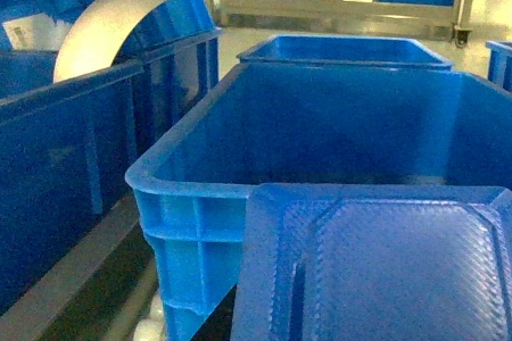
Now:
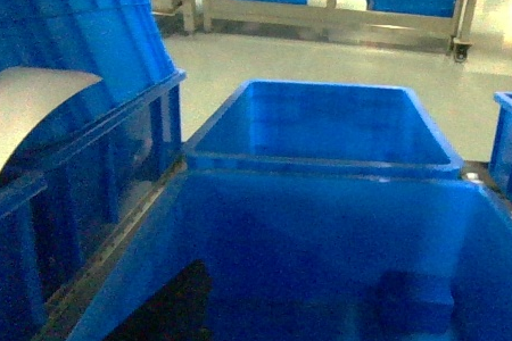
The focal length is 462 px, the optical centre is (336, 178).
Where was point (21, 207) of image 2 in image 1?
[130, 78]
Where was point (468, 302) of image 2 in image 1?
[459, 158]
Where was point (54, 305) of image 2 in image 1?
hidden
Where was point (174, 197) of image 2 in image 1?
[240, 71]
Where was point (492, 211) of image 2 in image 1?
[474, 81]
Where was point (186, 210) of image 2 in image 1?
[246, 88]
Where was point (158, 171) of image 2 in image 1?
hidden
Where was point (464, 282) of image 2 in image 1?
[457, 146]
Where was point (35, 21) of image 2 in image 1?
out of view
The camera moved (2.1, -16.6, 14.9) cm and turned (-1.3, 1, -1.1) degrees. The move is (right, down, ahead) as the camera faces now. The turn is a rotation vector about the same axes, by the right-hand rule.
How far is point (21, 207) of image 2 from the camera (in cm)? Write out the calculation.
In image 1: (130, 78)
Lens distortion: small
Corrected for the turn = (130, 78) rotated by (1.3, -1, 1.1) degrees = (121, 62)
Shift in y = 62 − 207 = -145 px
Pixels from centre = 62 − 178 = -116 px
Depth = (focal length × move down − pixels from centre × move ahead) / shift = (462 × (-16.6) − (-116) × 14.9) / (-145) = (-7669.2 − (-1728.4)) / (-145) = -5940.8 / (-145) = 41.0 cm
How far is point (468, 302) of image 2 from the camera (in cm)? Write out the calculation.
In image 1: (459, 158)
Lens distortion: small
Corrected for the turn = (459, 158) rotated by (1.3, -1, 1.1) degrees = (451, 150)
Shift in y = 150 − 302 = -152 px
Pixels from centre = 150 − 178 = -28 px
Depth = (focal length × move down − pixels from centre × move ahead) / shift = (462 × (-16.6) − (-28) × 14.9) / (-152) = (-7669.2 − (-417.2)) / (-152) = -7252 / (-152) = 47.7 cm
